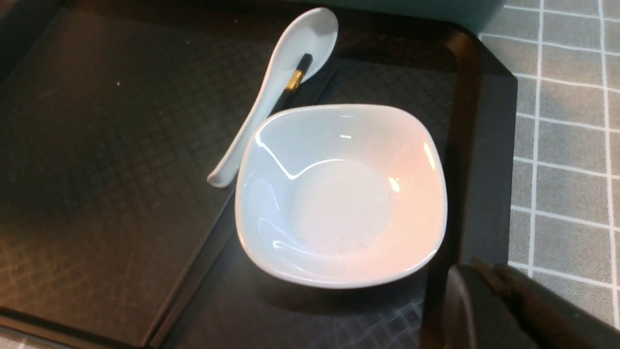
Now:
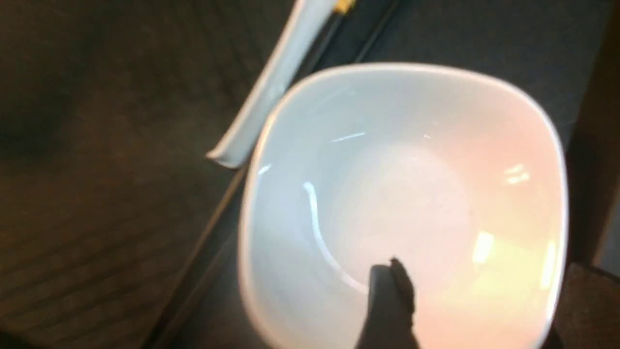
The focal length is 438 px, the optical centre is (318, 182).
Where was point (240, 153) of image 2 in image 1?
[228, 177]
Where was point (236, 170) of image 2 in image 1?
[226, 189]
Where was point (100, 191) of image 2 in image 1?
[125, 214]
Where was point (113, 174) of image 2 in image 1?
[135, 202]
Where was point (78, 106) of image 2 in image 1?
[110, 162]
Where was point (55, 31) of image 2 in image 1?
[94, 120]
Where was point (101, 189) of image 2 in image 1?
[126, 213]
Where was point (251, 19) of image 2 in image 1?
[232, 102]
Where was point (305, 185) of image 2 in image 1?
[276, 185]
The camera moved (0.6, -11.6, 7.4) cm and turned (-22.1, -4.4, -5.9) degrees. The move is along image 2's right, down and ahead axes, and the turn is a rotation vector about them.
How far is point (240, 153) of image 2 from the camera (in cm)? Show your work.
In image 1: (228, 177)
Lens distortion: small
Corrected for the turn = (228, 177) rotated by (22.1, 4.4, 5.9) degrees = (267, -9)
Disparity in y = -9 − 153 = -162 px
Pixels from centre = -9 − 182 = -191 px
Depth = (focal length × move down − pixels from centre × move ahead) ÷ disparity = (438 × (-11.6) − (-191) × 7.4) ÷ (-162) = (-5080.8 − (-1413.4)) ÷ (-162) = -3667.4 ÷ (-162) = 22.6 cm
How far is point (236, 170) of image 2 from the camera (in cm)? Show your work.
In image 1: (226, 189)
Lens distortion: small
Corrected for the turn = (226, 189) rotated by (22.1, 4.4, 5.9) degrees = (264, 5)
Disparity in y = 5 − 170 = -165 px
Pixels from centre = 5 − 182 = -177 px
Depth = (focal length × move down − pixels from centre × move ahead) ÷ disparity = (438 × (-11.6) − (-177) × 7.4) ÷ (-165) = (-5080.8 − (-1309.8)) ÷ (-165) = -3771 ÷ (-165) = 22.9 cm
